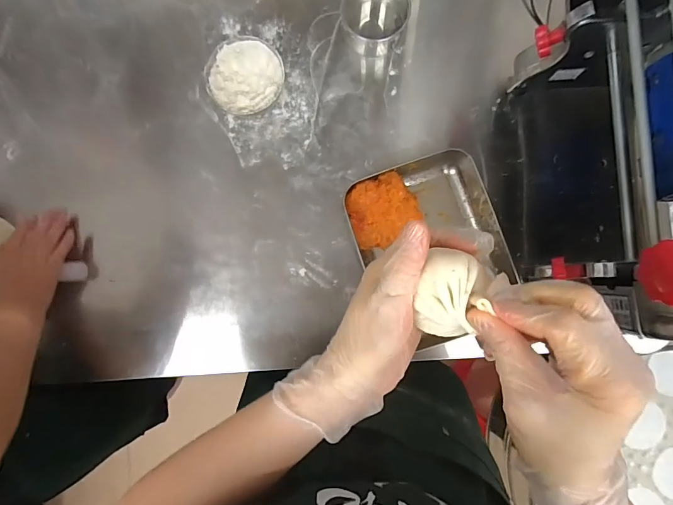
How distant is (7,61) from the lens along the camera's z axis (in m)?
0.59

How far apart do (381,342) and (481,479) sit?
0.818 ft

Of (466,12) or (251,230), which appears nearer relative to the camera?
(251,230)

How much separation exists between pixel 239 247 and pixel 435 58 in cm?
65.7

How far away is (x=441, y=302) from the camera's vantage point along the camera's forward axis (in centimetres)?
23.8

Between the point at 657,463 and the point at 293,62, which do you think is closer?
the point at 293,62

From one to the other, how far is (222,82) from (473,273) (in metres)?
0.48

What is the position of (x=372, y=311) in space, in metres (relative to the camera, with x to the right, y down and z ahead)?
(0.023, 0.038, 0.244)

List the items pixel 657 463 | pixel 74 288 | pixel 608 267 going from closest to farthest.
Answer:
pixel 608 267 → pixel 74 288 → pixel 657 463

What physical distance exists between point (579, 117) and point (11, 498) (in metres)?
1.05

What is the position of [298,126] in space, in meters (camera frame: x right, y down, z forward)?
(-0.058, -0.193, 0.585)

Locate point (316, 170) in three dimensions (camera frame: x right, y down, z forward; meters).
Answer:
(-0.030, -0.125, 0.582)

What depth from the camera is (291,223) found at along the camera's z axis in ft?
1.91

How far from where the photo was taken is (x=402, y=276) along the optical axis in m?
0.24

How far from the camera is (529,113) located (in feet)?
2.38

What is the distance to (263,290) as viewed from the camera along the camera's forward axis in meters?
0.57

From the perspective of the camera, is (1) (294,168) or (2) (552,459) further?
(1) (294,168)

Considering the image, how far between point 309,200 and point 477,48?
599 mm

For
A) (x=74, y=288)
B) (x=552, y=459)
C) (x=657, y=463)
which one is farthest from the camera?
(x=657, y=463)

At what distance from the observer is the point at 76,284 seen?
56.2 cm

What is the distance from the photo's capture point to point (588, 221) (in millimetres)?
580

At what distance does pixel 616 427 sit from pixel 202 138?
0.58 m

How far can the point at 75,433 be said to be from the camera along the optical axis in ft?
2.12
